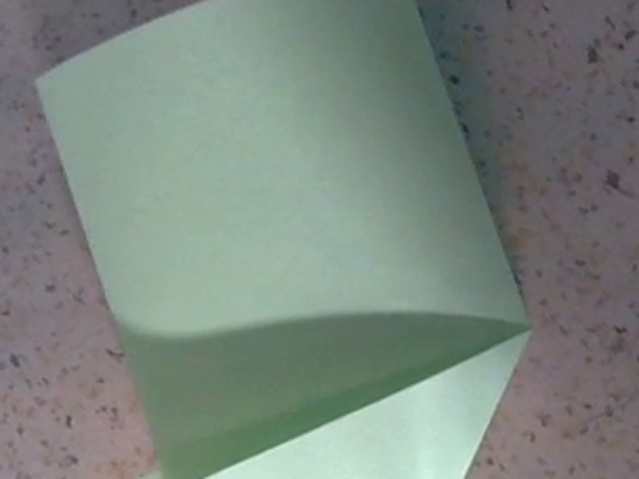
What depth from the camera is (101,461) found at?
24.6 cm

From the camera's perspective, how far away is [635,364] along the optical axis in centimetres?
17.9

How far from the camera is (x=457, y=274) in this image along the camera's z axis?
19.8cm

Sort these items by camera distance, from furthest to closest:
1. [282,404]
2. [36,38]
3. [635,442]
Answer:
[36,38], [282,404], [635,442]

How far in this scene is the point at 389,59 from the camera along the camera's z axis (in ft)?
0.678

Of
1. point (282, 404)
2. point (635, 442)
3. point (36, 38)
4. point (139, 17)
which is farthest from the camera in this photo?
point (36, 38)

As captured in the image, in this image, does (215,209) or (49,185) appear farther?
(49,185)

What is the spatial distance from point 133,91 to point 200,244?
0.040 metres

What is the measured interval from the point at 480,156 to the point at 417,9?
1.66 inches

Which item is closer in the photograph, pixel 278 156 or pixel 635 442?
pixel 635 442

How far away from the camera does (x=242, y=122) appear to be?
0.199 meters

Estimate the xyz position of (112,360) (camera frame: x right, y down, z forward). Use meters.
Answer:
(-0.061, 0.036, 0.249)

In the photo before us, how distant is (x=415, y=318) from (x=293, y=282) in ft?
0.100

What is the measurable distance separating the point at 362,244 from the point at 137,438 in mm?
94

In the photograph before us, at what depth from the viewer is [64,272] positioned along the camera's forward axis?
0.861 feet

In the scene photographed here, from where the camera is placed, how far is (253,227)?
7.83 inches

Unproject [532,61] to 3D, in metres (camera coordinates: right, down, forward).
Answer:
(0.052, -0.044, 0.201)

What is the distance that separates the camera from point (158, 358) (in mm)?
204

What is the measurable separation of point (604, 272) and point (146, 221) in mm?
109

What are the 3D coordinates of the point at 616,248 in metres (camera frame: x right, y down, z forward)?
(0.068, 0.002, 0.184)

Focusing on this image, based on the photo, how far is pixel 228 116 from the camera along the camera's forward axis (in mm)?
199

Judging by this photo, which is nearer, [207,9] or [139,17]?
[207,9]
